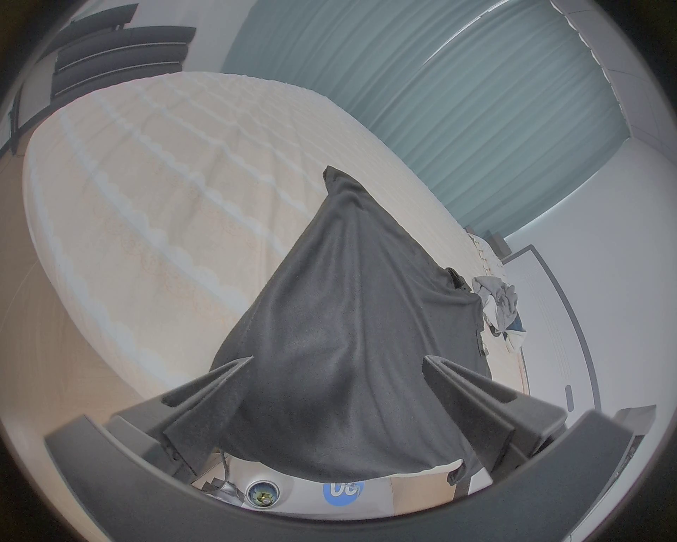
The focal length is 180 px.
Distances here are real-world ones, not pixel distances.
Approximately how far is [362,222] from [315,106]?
70.8 centimetres

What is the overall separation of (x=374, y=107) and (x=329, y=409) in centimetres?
179.5

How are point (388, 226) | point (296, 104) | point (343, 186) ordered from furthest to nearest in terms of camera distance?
1. point (296, 104)
2. point (388, 226)
3. point (343, 186)

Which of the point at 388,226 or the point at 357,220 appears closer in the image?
the point at 357,220

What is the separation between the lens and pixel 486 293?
1.921 feet

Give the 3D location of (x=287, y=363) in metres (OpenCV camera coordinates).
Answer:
(-0.040, 0.074, 0.135)

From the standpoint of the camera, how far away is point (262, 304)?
5.69 inches

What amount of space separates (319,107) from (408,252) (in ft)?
2.542

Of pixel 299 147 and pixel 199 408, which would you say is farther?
pixel 299 147

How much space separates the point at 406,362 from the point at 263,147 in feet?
1.273

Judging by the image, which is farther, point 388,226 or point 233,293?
point 388,226

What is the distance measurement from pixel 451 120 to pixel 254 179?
1.690m

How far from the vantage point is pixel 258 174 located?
0.219m

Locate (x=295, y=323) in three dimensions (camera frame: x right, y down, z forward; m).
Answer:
(-0.037, 0.045, 0.154)

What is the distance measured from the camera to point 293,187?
250 millimetres

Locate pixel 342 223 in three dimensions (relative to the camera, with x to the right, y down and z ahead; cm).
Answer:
(0.7, -6.9, 25.9)

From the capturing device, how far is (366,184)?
42.7 centimetres

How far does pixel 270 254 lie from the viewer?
0.180 metres

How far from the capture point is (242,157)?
21.5cm

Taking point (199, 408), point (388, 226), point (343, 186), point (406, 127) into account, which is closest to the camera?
point (199, 408)

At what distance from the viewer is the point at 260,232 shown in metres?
0.183

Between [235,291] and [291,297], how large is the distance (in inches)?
1.93

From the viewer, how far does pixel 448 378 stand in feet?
0.221
